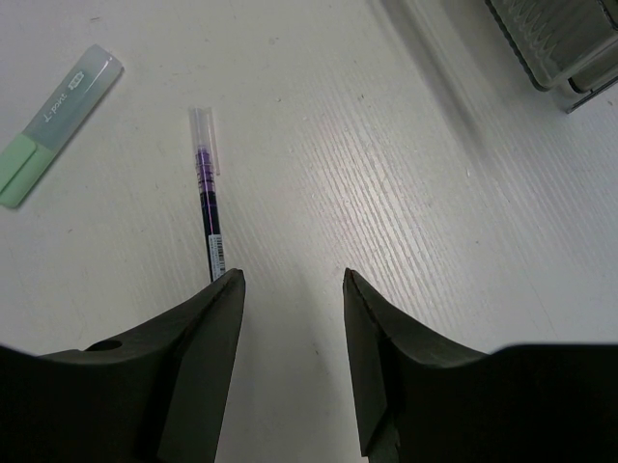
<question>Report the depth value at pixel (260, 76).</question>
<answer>9.7 in</answer>
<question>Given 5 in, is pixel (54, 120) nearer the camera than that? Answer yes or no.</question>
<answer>No</answer>
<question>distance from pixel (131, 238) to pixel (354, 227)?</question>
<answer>5.6 in</answer>
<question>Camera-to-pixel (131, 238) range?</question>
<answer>9.4 in</answer>
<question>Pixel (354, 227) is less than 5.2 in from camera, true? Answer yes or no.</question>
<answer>No</answer>
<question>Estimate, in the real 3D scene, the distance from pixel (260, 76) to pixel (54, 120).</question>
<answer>5.2 in</answer>
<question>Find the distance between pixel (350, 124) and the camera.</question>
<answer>9.5 in</answer>
